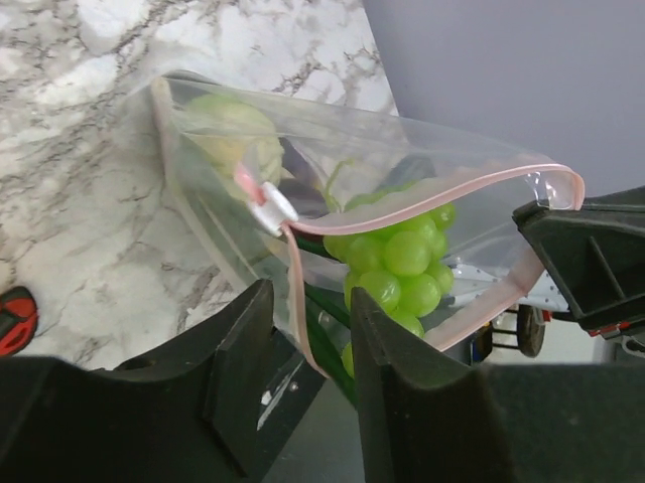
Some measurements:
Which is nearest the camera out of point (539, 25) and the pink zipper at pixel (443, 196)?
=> The pink zipper at pixel (443, 196).
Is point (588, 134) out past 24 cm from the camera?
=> Yes.
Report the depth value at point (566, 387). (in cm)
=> 3.3 cm.
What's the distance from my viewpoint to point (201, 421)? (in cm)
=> 6.7 cm.
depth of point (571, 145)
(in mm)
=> 599 mm.
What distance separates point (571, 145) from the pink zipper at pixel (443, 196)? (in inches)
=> 22.5 in.
